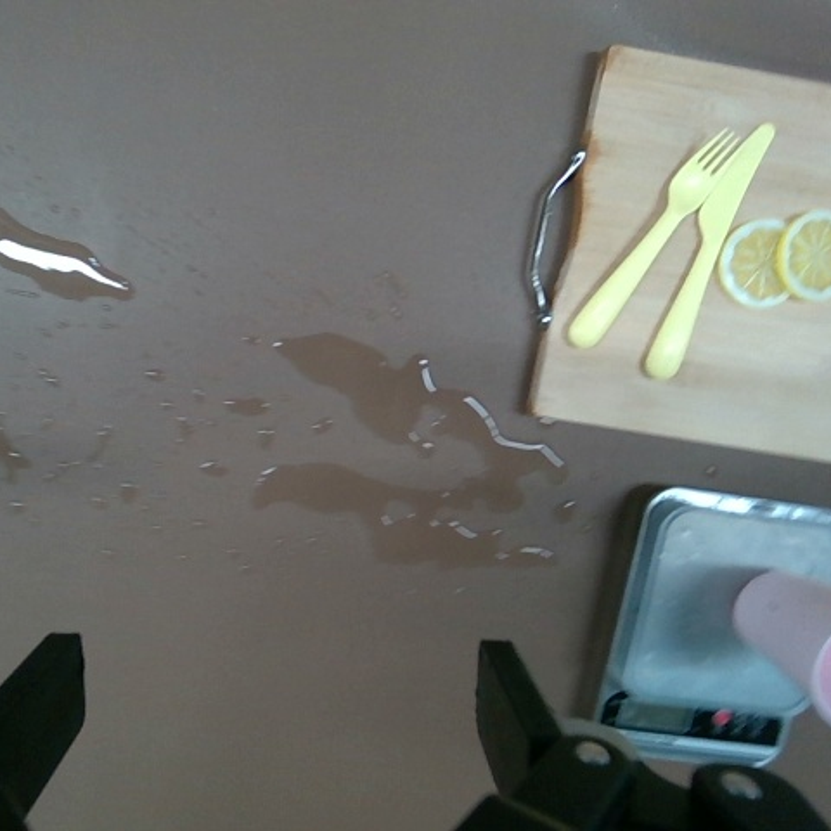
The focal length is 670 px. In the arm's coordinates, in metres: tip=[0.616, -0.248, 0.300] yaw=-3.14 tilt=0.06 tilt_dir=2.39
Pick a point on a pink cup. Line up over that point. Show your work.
Pink cup: pixel (811, 641)
Going straight down, the gripper lands at: (288, 455)
Error right in the picture ≈ 0.300 m
Error up in the picture ≈ -0.099 m
Picture right, in the arm's axes = (cos(yaw), sin(yaw)) = (cos(-3.14), sin(-3.14)) = (-1.000, -0.002)
Picture up, in the arm's axes = (-sin(yaw), cos(yaw)) = (0.002, -1.000)
Move = error right · picture right + error up · picture up = 0.300 · (-1.000, -0.002) + (-0.099) · (0.002, -1.000) = (-0.300, 0.098) m
Goal = tip + move = (0.616, -0.248) + (-0.300, 0.098) = (0.316, -0.150) m
Length of the move = √((-0.300)² + 0.098²) = 0.316 m
Lined up to begin with (within 0.02 m)? 0.316 ≥ 0.02, so no
